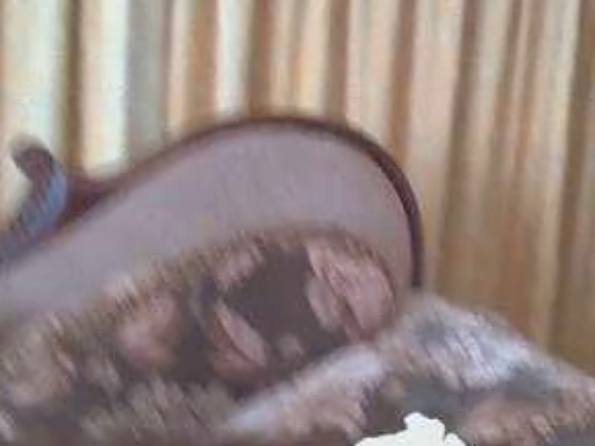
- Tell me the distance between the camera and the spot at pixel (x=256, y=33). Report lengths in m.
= 2.24
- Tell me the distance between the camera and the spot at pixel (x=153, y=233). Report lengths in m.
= 1.64
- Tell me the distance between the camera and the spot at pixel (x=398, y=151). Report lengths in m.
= 2.32
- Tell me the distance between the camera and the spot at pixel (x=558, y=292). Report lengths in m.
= 2.38
